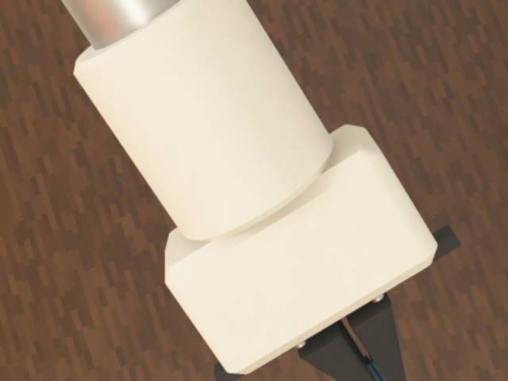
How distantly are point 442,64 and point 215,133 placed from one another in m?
1.254

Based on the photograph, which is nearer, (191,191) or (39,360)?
(191,191)

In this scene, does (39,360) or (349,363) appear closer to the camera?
(349,363)

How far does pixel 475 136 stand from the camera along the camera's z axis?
1594mm

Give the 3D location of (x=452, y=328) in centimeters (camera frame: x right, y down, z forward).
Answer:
(25.9, 17.9, 153.6)

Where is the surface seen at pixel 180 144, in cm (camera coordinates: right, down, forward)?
(-2.5, -1.6, 40.6)

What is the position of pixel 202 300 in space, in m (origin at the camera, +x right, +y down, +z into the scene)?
(-0.019, 0.040, 0.430)

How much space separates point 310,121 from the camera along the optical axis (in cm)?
42.5

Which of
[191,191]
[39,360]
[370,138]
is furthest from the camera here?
[39,360]

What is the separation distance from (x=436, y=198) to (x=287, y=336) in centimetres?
116.3

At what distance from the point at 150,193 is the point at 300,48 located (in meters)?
0.288

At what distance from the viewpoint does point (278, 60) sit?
1.387ft

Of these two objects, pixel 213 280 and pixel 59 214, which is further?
pixel 59 214

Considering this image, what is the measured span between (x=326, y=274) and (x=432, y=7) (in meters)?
1.260

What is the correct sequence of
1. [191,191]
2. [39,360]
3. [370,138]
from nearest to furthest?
1. [191,191]
2. [370,138]
3. [39,360]

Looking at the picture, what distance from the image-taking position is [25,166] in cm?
158.8

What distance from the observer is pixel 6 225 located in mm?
1569

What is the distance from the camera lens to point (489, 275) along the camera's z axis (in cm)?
155.1

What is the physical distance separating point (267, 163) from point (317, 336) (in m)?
0.081

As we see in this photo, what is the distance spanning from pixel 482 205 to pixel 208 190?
1.204m

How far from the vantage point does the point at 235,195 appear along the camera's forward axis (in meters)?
0.411

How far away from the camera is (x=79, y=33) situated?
5.349 ft

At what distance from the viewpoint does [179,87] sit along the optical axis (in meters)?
0.399
